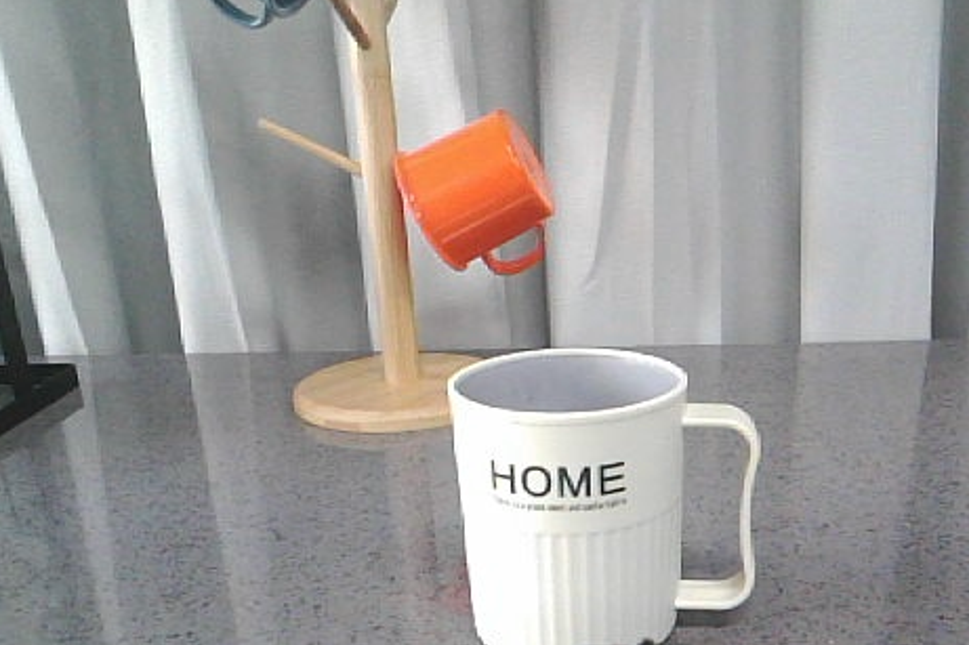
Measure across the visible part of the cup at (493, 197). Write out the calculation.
Actual size ≈ 7.4 cm
Endpoints: (423, 228), (542, 176)
Size in the image = √((542 − 423)² + (228 − 176)²) = 130 px
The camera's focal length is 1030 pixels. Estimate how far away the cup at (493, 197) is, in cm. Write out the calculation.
Depth = focal length × actual size / size in the image = 1030 × 7.4 / 130 = 58.6 cm
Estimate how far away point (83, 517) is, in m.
0.49
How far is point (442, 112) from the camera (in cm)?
68.6
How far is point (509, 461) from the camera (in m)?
0.33
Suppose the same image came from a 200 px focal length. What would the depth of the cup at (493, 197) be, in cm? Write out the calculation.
Depth = focal length × actual size / size in the image = 200 × 7.4 / 130 = 11.4 cm
